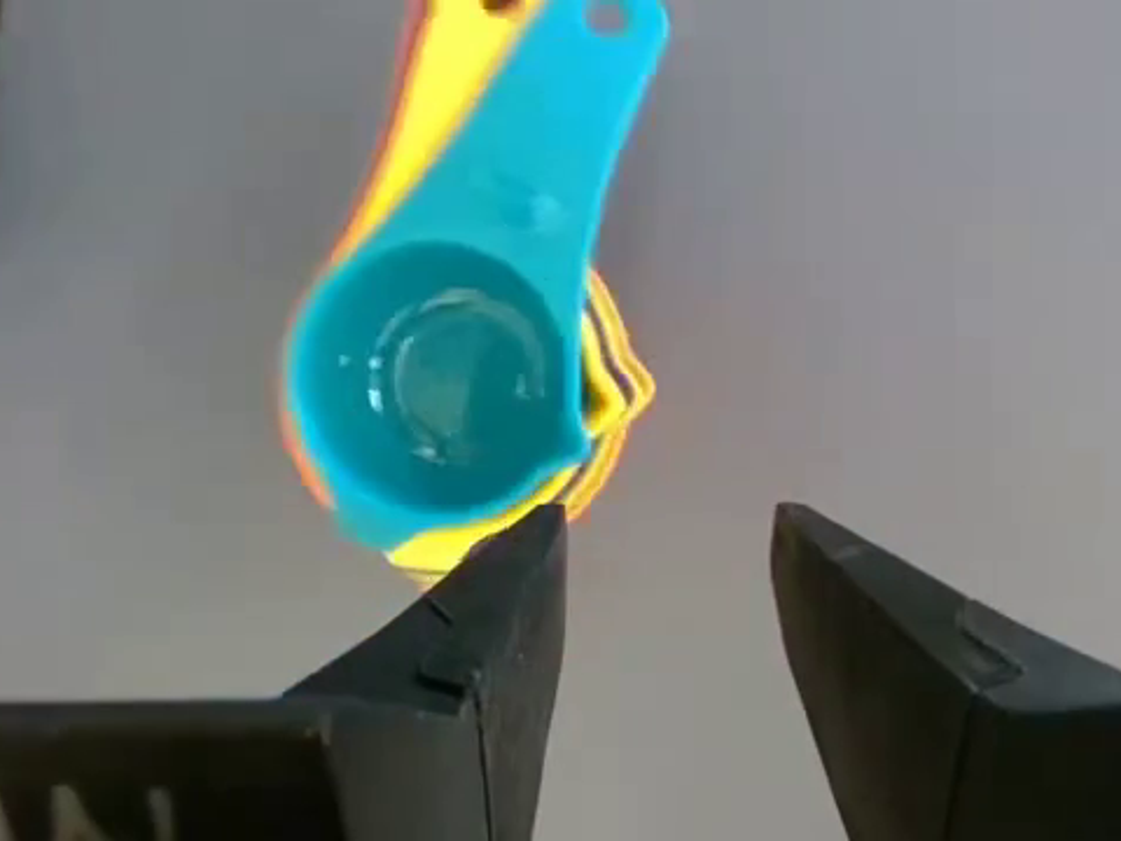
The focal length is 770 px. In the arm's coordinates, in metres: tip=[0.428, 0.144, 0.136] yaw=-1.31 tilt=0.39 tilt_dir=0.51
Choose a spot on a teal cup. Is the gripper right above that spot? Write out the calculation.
Teal cup: pixel (444, 386)
Going straight down, the gripper lands at: (686, 488)
Offset right in the picture ≈ -0.060 m
Offset up in the picture ≈ 0.028 m
Picture right, in the arm's axes = (cos(yaw), sin(yaw)) = (cos(-1.31), sin(-1.31)) = (0.258, -0.966)
Picture up, in the arm's axes = (-sin(yaw), cos(yaw)) = (0.966, 0.258)
Move = offset right × picture right + offset up × picture up = -0.060 × (0.258, -0.966) + 0.028 × (0.966, 0.258) = (0.012, 0.065) m
New position = tip + move = (0.428, 0.144) + (0.012, 0.065) = (0.440, 0.209) m
Distance to move = √(0.012² + 0.065²) = 0.066 m
Lined up (within 0.02 m)? 0.066 ≥ 0.02, so no
